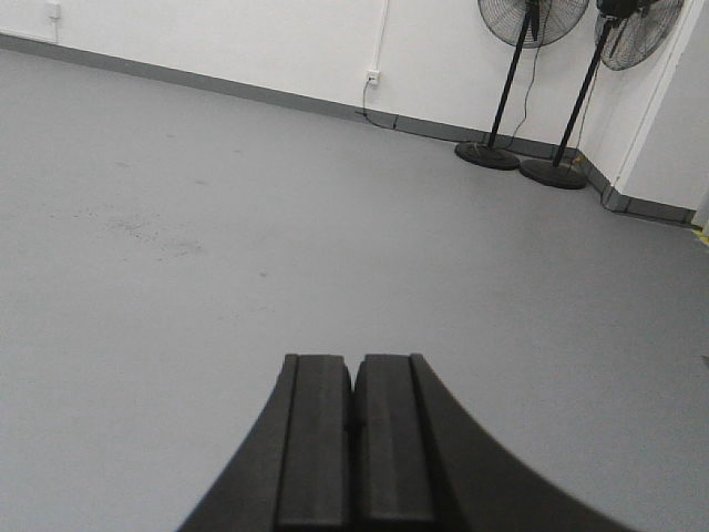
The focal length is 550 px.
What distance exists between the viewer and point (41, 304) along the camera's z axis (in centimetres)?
147.7

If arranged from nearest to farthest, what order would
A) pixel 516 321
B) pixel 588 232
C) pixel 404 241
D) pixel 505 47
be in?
pixel 516 321
pixel 404 241
pixel 588 232
pixel 505 47

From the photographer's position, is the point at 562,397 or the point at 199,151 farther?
the point at 199,151

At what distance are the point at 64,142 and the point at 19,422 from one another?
166.2 centimetres

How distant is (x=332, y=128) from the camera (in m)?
3.384

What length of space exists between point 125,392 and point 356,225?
1.189m

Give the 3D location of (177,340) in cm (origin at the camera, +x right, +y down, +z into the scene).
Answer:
(-45.9, 25.5, 144.4)

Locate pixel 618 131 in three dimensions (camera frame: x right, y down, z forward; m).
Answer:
(1.477, -0.625, 3.071)

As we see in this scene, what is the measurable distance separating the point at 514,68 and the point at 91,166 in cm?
232.2

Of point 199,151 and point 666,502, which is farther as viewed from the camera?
point 199,151

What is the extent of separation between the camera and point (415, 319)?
5.635 feet

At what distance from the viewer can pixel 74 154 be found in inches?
93.31

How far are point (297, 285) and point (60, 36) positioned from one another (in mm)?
2904

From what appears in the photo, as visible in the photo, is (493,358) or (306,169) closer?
(493,358)

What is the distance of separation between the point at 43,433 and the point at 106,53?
10.249ft

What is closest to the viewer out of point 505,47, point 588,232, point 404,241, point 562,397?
point 562,397

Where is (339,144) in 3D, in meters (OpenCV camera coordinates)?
(-0.075, -0.568, 3.129)

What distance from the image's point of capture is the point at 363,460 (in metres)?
0.109

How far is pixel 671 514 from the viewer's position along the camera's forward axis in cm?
122.0

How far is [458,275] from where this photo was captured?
79.36 inches

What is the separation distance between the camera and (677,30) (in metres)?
2.647

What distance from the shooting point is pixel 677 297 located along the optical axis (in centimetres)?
216.9

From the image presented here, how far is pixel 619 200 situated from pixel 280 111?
80.62 inches
